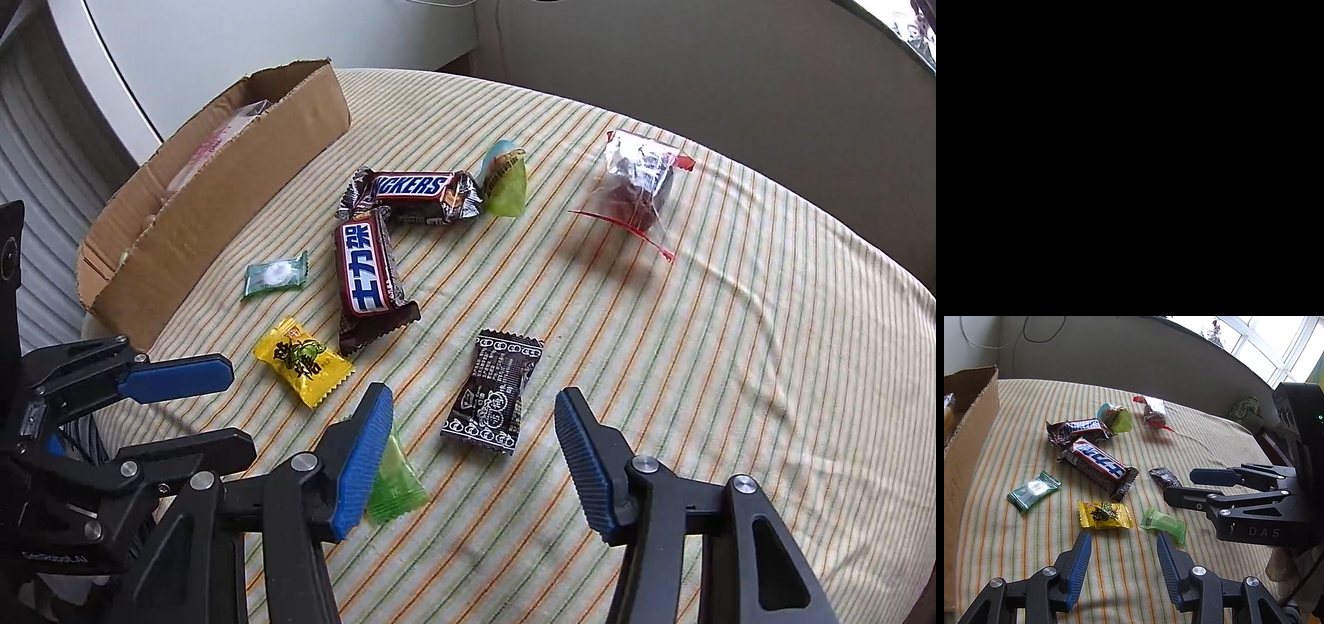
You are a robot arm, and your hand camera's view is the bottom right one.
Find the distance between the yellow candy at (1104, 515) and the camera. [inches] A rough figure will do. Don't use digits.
Six inches

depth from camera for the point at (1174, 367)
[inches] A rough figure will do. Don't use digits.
Twenty-seven inches

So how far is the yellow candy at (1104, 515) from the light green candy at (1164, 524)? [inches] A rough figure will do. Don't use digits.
Two inches

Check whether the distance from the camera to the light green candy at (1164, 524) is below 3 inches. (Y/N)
N

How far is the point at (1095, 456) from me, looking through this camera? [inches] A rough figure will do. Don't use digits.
Seven inches

